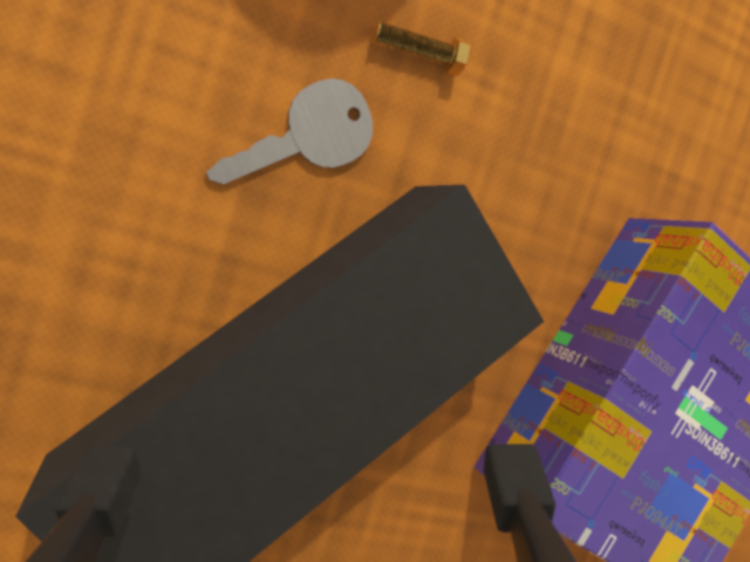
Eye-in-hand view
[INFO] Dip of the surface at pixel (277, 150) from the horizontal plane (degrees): 0
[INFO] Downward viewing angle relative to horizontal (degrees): 70
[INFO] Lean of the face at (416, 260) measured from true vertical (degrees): 90
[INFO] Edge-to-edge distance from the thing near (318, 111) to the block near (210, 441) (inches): 0.7
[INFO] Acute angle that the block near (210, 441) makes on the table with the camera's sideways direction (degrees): 34
